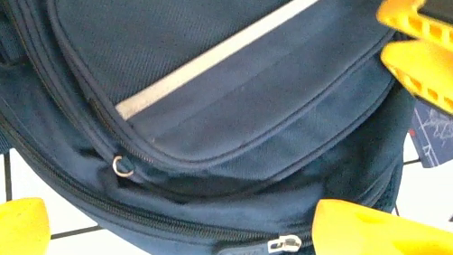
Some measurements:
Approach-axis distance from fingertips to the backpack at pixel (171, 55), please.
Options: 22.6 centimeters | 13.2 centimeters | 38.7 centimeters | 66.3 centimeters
13.2 centimeters
